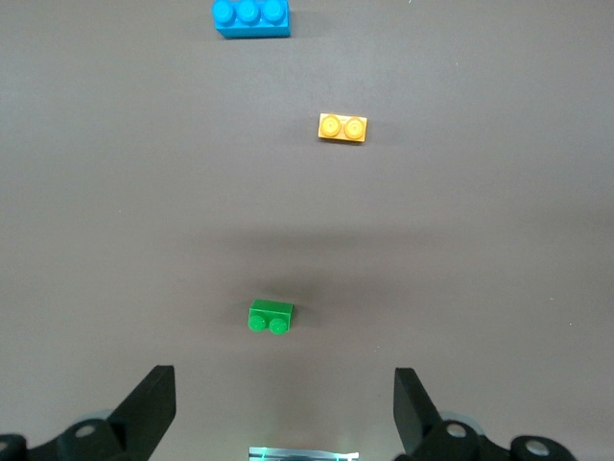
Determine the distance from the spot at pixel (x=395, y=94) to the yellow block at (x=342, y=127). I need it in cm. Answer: Approx. 9.0 cm
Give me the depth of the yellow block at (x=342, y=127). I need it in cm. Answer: Approx. 50.5 cm
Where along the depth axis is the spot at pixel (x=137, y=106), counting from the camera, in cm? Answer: Approx. 53.8 cm
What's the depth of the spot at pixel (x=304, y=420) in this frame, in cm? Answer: Approx. 65.0 cm
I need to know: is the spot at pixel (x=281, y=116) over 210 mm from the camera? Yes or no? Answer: Yes
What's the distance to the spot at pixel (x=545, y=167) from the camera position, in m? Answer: Approx. 0.527 m
